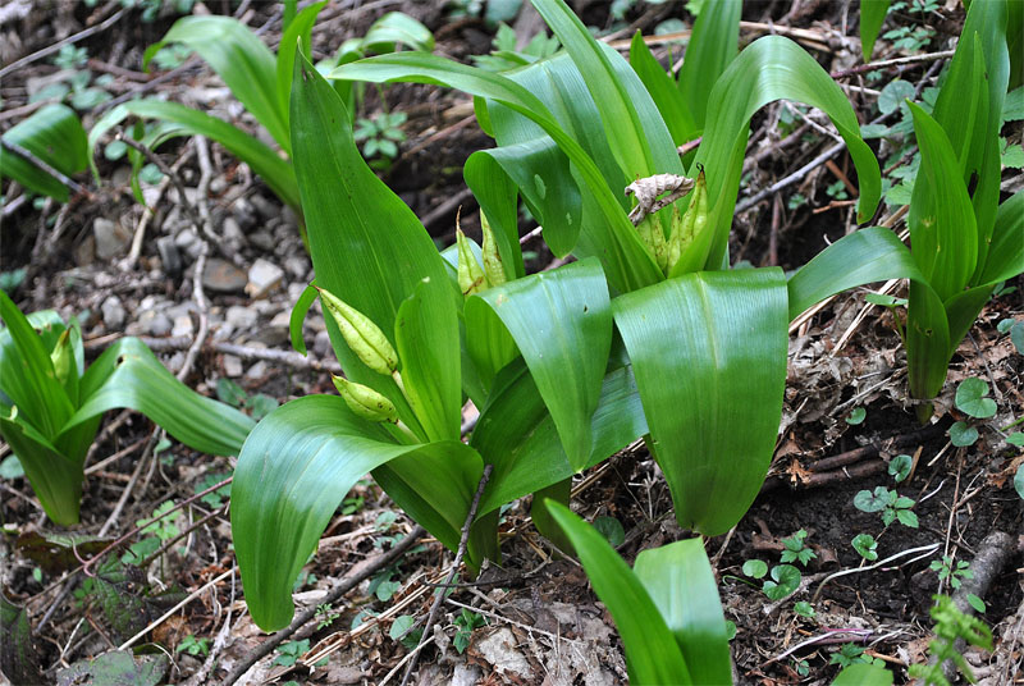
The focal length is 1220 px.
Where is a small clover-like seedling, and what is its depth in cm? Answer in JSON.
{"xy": [887, 506], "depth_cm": 49.7}
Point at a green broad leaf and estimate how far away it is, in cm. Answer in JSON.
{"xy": [360, 229], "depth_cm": 48.3}
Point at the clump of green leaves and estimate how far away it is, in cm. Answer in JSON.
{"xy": [972, 408], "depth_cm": 49.2}
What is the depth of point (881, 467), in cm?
51.4
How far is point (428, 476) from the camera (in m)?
0.46
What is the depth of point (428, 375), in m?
0.48
